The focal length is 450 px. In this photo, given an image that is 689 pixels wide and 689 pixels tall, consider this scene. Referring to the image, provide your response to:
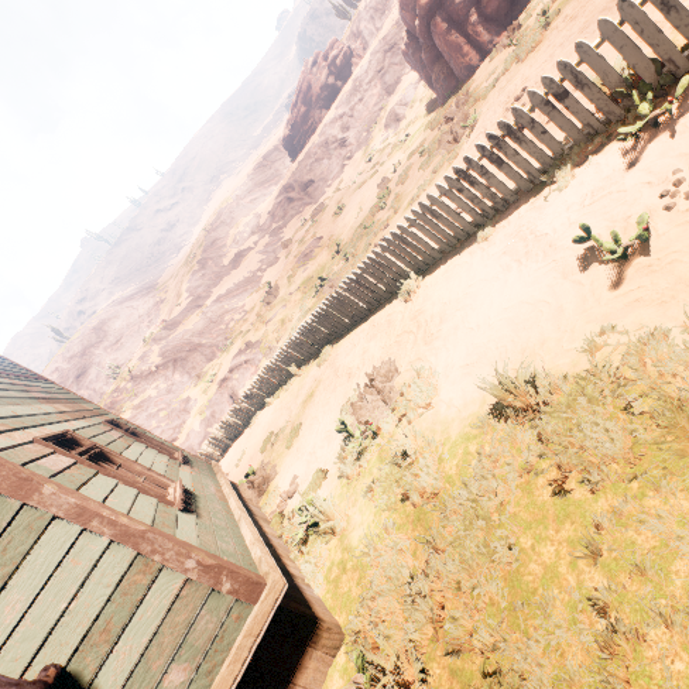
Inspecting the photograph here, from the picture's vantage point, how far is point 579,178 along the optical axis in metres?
5.14

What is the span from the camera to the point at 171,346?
3574 centimetres

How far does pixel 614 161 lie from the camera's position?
461 centimetres

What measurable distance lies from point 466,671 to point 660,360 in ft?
7.53

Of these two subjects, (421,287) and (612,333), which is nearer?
(612,333)

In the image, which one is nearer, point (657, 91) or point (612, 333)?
point (612, 333)

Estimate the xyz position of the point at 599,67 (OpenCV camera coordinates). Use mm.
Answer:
(2789, -3036, 4616)

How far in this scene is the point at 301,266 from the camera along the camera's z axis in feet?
90.2

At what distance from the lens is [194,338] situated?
3550 centimetres

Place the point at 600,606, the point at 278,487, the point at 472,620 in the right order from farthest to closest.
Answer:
the point at 278,487
the point at 472,620
the point at 600,606

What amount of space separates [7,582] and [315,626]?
2.34 meters

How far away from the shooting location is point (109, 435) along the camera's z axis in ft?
24.6

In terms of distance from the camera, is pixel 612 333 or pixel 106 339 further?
pixel 106 339

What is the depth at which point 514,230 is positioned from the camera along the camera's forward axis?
5.94 metres

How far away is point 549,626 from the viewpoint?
245 centimetres

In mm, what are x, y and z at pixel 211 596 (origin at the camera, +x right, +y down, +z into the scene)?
(-1042, 2002, 3773)

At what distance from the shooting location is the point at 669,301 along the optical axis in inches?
116

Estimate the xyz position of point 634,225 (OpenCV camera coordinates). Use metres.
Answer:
(2.56, -1.05, 3.73)

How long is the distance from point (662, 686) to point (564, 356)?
229 centimetres

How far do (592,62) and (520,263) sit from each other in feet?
7.42

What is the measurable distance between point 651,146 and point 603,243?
1.42 m

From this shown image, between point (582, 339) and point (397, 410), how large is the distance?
304 cm

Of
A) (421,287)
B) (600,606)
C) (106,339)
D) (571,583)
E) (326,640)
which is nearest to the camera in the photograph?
(600,606)
